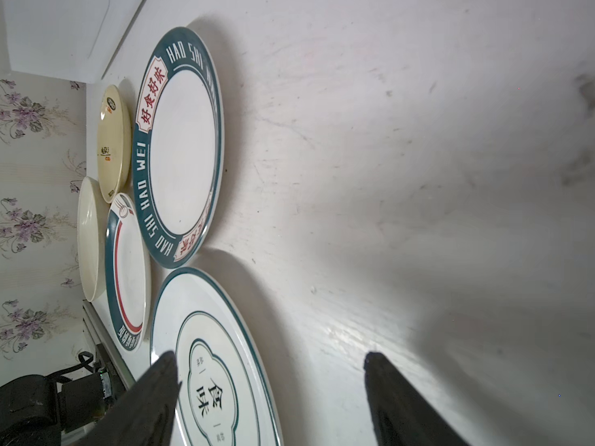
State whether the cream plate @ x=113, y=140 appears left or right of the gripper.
From what I can see, left.
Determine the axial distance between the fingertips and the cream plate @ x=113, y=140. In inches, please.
The cream plate @ x=113, y=140: 14.1 in.
